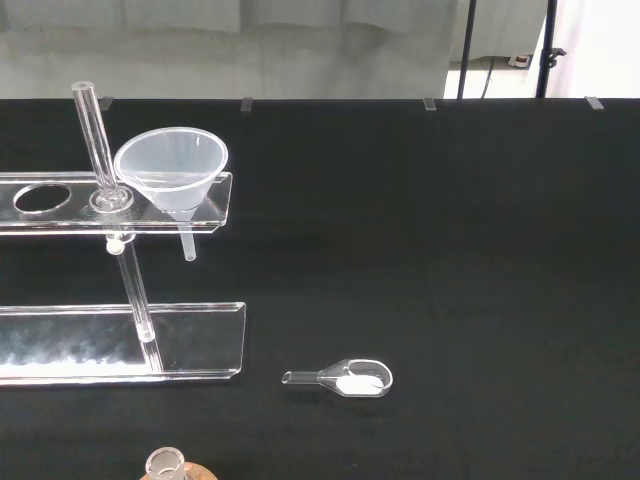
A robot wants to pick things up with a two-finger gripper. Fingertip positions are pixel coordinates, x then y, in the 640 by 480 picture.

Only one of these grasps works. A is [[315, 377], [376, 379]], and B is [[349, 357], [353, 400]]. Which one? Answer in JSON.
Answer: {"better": "B", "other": "finger_hits_object"}

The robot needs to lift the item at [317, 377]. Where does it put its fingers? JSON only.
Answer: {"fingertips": [[347, 407], [355, 351]]}

